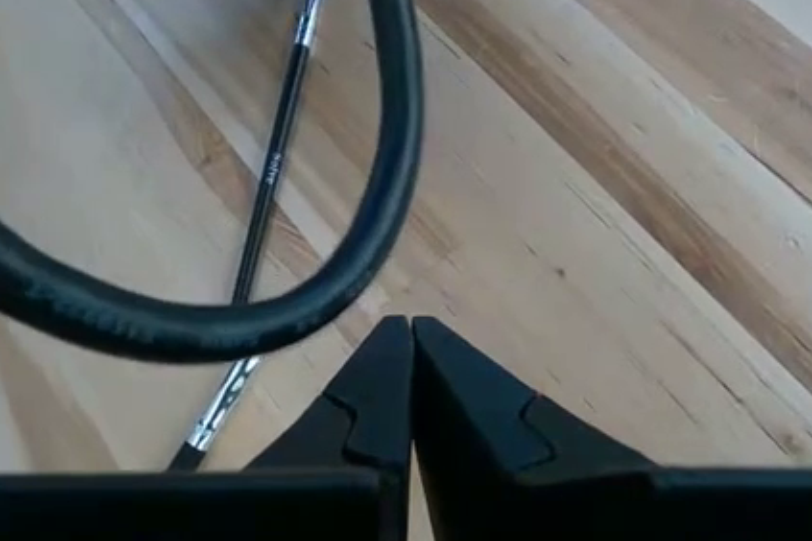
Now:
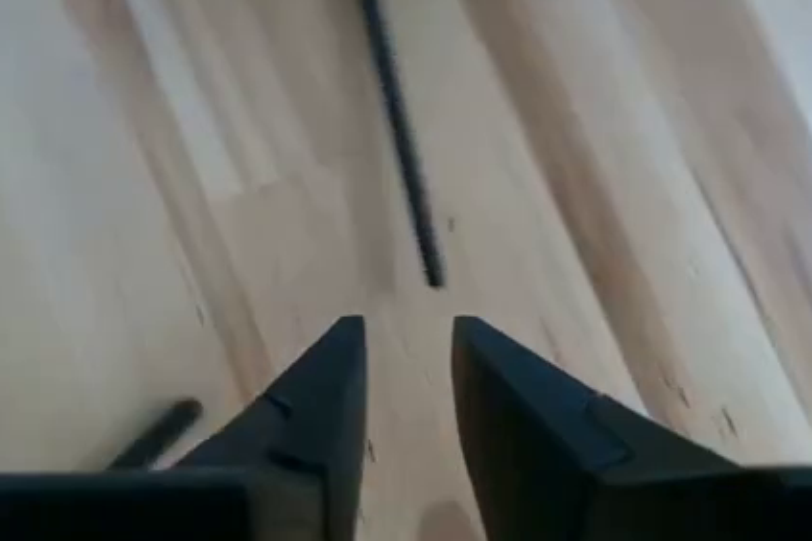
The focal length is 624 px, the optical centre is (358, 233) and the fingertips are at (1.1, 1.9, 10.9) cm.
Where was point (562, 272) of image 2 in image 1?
[671, 283]
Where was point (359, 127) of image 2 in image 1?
[460, 221]
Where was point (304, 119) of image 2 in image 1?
[416, 229]
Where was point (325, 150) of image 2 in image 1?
[440, 247]
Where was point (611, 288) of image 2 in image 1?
[724, 285]
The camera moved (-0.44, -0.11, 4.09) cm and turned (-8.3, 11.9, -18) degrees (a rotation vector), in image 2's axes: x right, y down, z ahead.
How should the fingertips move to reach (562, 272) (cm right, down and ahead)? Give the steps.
Match in image 1: (671, 283)
Lens distortion: small
Corrected for the turn = (671, 283) rotated by (8.3, -11.9, 18) degrees = (508, 261)
Shift in x = 508 - 562 = -54 px
Pixels from centre = 508 - 358 = 150 px
Depth = (focal length * move right - pixels from centre * move ahead) / shift = (624 * (-0.44) - 150 * 4.09) / (-54) = (-274.56 - 613.5) / (-54) = -888.06 / (-54) = 16.4 cm
Right of the camera = (x - centre x) * depth / focal length = (562 - 358) * 16.4 / 624 = 5.4 cm
Down from the camera = (y - centre y) * depth / focal length = (272 - 233) * 16.4 / 624 = 1.0 cm
From the fingertips = (right, down, depth) - fingertips = (5.4, 1.0, 16.4) - (1.1, 1.9, 10.9) = (4.3, -0.9, 5.5) cm
Would the fingertips close on that exact spot? no
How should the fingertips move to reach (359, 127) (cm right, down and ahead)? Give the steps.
Match in image 1: (460, 221)
Lens distortion: small
Corrected for the turn = (460, 221) rotated by (8.3, -11.9, 18) degrees = (345, 144)
Shift in y = 144 - 127 = 17 px
Pixels from centre = 144 - 233 = -89 px
Depth = (focal length * move down - pixels from centre * move ahead) / shift = (624 * (-0.11) - (-89) * 4.09) / 17 = (-68.64 - (-364.01)) / 17 = 295.37 / 17 = 17.4 cm
Right of the camera = (x - centre x) * depth / focal length = (359 - 358) * 17.4 / 624 = 0.0 cm
Down from the camera = (y - centre y) * depth / focal length = (127 - 233) * 17.4 / 624 = -3.0 cm
From the fingertips = (right, down, depth) - fingertips = (0.0, -3.0, 17.4) - (1.1, 1.9, 10.9) = (-1.1, -4.9, 6.5) cm
Would the fingertips close on that exact spot? no
